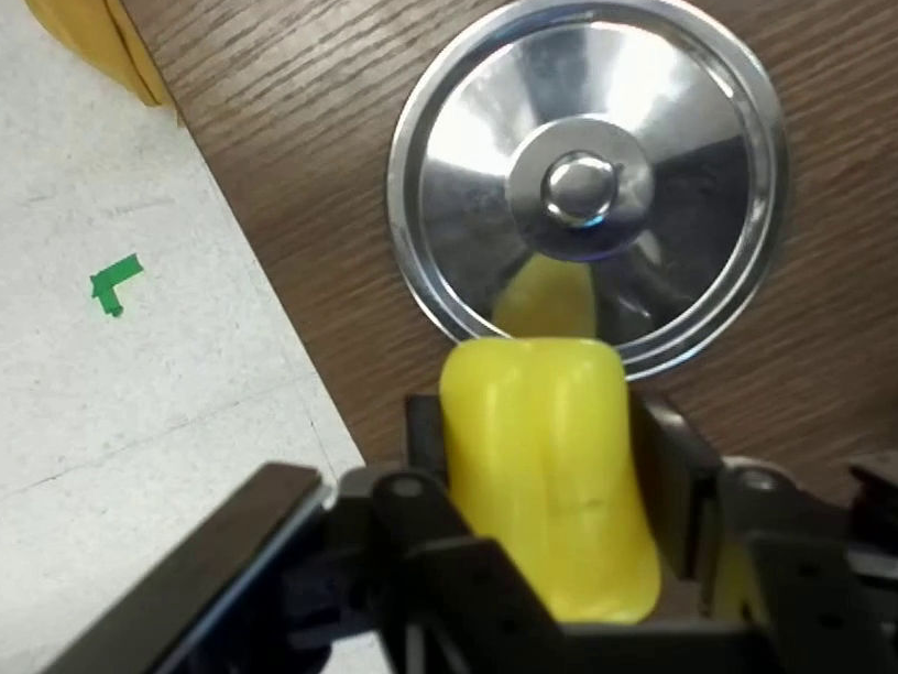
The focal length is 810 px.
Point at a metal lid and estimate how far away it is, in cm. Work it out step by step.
Pixel: (587, 156)
Edge pixels: (396, 129), (783, 216)
Size in the image = √((783 − 396)² + (216 − 129)²) = 397 px
Actual size ≈ 9.5 cm
Depth = focal length × actual size ÷ size in the image = 810 × 9.5 ÷ 397 = 19.4 cm
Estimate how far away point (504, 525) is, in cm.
15.6
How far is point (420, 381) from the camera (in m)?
0.217
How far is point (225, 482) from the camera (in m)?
0.930
